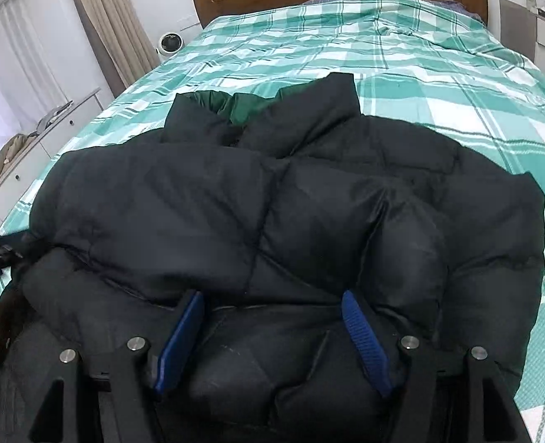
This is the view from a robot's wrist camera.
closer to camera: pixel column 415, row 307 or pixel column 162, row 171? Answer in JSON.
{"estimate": "pixel column 415, row 307"}
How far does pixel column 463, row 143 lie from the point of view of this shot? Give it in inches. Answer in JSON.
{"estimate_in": 8.1}
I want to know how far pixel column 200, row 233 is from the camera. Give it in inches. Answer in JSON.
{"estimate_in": 4.9}
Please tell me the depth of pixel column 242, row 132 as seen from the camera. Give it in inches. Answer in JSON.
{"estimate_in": 9.3}
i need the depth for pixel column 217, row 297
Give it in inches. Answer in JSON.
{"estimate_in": 4.5}
